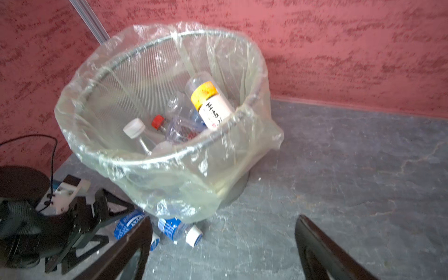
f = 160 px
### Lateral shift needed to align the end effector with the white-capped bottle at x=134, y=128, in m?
0.144 meters left

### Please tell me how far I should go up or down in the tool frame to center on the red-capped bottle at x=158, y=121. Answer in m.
0.043 meters down

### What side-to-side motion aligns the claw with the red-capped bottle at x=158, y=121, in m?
0.135 meters left

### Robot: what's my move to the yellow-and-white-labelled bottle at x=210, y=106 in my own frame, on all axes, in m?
0.015 meters left, then 0.008 meters up, then 0.198 meters forward

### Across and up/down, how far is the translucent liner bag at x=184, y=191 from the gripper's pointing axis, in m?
0.040 meters left, then 0.043 meters down

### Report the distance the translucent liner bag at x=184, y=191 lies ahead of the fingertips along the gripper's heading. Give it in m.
About 0.070 meters

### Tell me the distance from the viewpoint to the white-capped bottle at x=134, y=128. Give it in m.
About 0.267 meters

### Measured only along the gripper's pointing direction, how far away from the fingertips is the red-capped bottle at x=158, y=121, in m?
About 0.264 meters

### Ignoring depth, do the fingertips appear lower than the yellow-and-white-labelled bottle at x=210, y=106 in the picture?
Yes

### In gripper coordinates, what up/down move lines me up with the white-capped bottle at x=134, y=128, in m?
0.022 meters down

